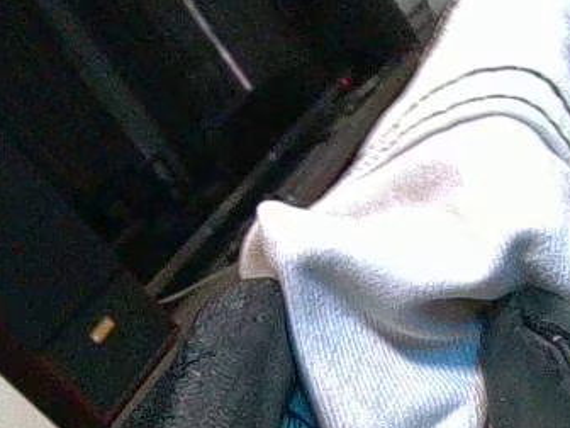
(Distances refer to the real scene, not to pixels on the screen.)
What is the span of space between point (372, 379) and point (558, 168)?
0.150 feet

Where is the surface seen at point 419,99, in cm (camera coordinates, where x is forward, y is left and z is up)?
(11.9, -2.3, 1.9)

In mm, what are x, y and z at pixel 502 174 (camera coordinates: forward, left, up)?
(100, -32, 6)

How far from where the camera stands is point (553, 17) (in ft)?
0.419

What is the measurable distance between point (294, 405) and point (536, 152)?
5.4 centimetres

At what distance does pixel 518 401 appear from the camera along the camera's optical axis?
8.2 centimetres

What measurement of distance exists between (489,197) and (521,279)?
0.48 inches

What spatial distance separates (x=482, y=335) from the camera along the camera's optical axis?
0.318 feet

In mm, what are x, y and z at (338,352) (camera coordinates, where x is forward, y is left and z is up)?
(88, -7, -18)

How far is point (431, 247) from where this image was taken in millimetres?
91

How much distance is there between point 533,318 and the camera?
0.283 ft

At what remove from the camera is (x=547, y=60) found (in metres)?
0.120

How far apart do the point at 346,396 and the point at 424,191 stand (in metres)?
0.032

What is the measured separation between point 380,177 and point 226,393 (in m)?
0.046

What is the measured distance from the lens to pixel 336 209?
0.328 ft

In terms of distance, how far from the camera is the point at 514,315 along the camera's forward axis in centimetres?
8.8

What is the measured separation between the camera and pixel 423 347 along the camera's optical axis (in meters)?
0.094
